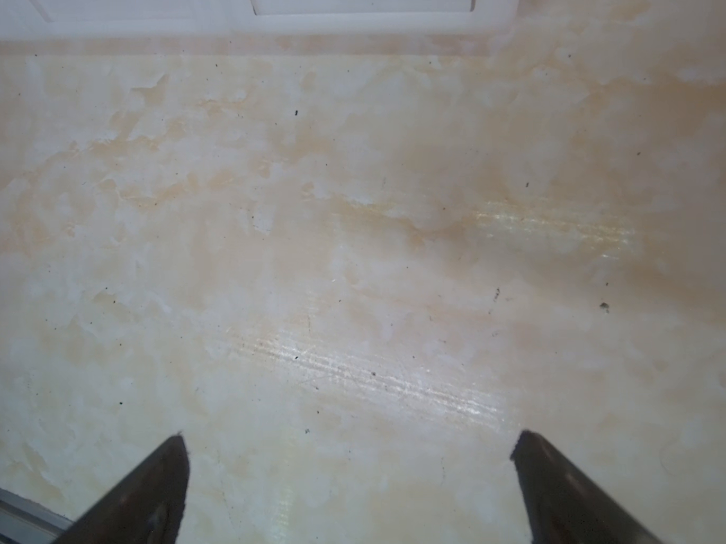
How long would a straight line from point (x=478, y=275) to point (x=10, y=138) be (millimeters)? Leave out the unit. 317
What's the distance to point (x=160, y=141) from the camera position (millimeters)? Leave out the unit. 206
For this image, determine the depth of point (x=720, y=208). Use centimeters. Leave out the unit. 15.1
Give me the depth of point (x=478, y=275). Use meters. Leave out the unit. 0.177
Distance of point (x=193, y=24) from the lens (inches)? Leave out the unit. 6.2
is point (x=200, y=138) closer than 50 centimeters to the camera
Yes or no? yes
